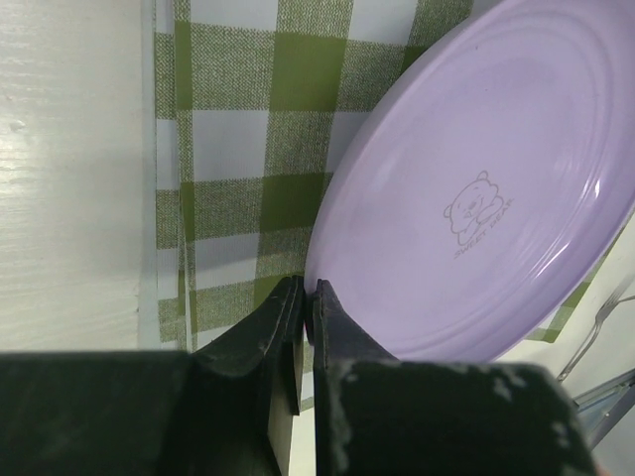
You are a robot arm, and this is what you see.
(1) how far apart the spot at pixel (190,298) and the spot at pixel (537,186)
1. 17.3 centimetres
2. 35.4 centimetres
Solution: 1. 17.3 centimetres
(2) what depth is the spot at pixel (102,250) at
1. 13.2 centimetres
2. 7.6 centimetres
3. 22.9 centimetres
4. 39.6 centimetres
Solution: 1. 13.2 centimetres
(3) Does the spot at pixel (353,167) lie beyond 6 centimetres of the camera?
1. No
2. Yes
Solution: 2. Yes
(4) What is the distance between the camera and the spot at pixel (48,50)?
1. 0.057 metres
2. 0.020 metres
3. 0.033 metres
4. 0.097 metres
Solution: 4. 0.097 metres
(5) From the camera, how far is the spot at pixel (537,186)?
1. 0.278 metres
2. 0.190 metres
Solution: 2. 0.190 metres
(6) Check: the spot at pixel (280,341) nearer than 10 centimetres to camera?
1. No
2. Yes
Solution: 2. Yes
